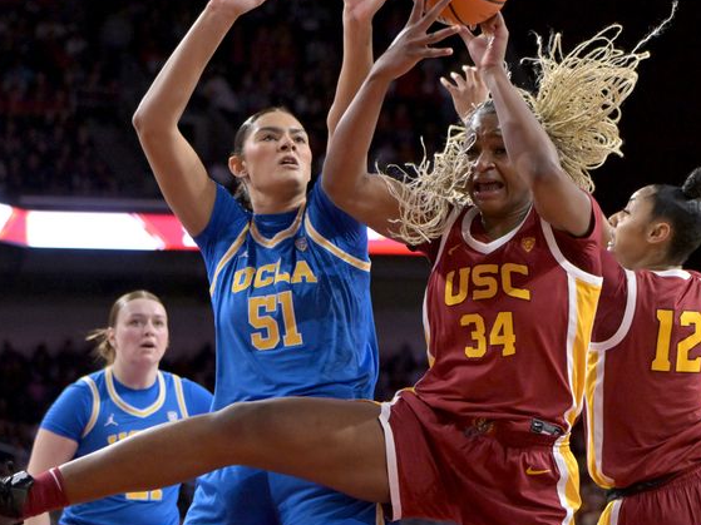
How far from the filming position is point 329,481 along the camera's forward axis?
369 cm

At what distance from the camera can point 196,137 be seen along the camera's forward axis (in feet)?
63.7

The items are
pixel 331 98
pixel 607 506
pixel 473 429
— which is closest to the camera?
pixel 473 429

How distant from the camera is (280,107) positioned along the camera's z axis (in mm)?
4831

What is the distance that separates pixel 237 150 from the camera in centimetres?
463

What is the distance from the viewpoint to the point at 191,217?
175 inches

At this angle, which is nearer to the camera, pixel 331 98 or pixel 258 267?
pixel 258 267

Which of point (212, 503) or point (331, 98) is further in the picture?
point (331, 98)

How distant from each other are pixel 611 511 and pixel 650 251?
1014 mm

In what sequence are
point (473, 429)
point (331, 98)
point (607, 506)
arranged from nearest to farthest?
point (473, 429) → point (607, 506) → point (331, 98)

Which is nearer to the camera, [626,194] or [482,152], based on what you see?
[482,152]

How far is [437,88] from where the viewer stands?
70.1ft

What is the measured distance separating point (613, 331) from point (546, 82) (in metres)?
1.06

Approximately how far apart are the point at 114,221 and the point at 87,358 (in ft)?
9.23

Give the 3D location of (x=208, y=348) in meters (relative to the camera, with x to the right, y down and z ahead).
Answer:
(-2.07, 1.27, 19.37)

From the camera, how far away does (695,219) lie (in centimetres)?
508

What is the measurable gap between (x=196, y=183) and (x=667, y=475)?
2.08 metres

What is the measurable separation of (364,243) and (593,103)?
89 cm

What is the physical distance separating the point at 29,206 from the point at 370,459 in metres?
13.3

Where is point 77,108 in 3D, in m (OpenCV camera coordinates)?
(-3.99, -2.25, 19.25)

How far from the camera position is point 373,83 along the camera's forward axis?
3796mm

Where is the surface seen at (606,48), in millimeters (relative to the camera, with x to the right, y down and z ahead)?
(882, -739, 4513)

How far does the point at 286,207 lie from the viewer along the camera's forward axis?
447cm
